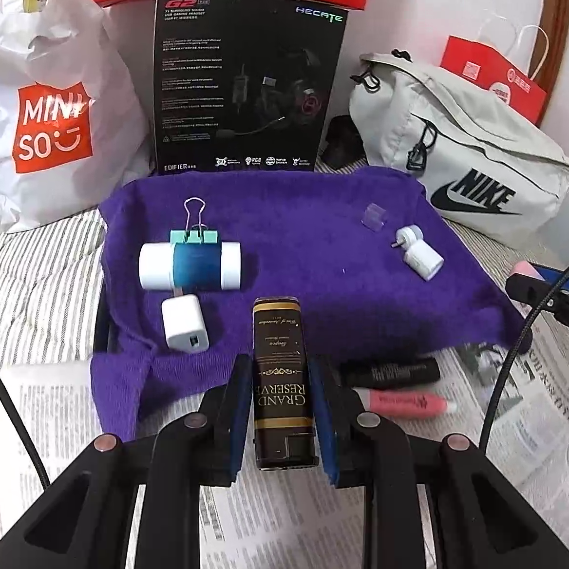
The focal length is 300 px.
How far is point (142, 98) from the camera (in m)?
0.261
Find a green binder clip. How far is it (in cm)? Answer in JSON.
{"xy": [194, 234], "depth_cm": 24.2}
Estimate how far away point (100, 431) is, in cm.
14.9
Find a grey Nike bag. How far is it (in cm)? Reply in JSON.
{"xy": [470, 154], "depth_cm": 29.6}
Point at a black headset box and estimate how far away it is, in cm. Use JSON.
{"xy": [246, 85], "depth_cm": 27.8}
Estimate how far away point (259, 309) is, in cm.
13.6
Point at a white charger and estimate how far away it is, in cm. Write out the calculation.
Pixel: (184, 324)
Edge pixels: (163, 329), (204, 321)
Apparent span = √((204 - 163)² + (329 - 321)²) = 42 px
Physical span ≈ 2.6 cm
Distance from the camera = focal length · physical span / apparent span = 300 · 2.6 / 42 = 18.6 cm
